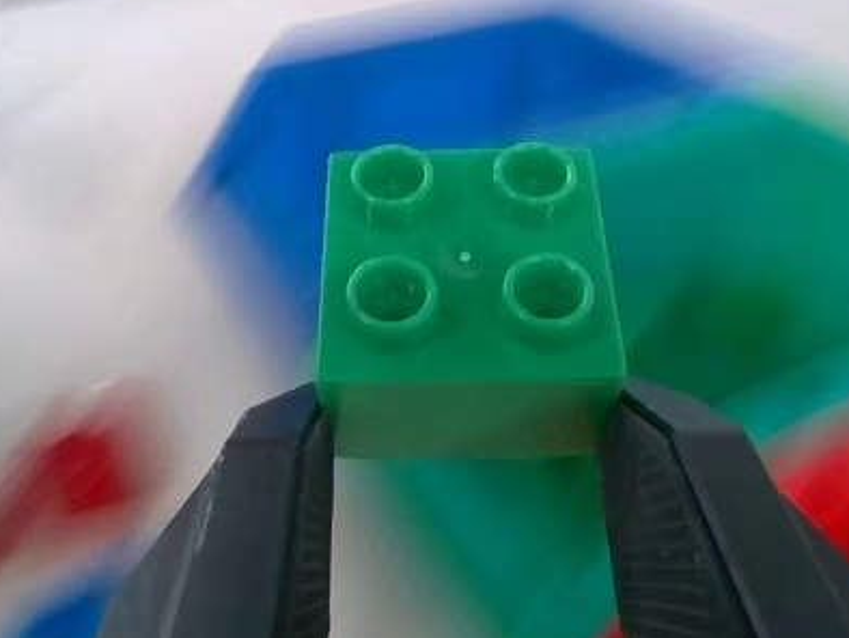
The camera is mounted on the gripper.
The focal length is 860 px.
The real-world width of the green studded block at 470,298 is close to 3.2 cm.
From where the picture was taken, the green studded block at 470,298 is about 9.3 cm away.
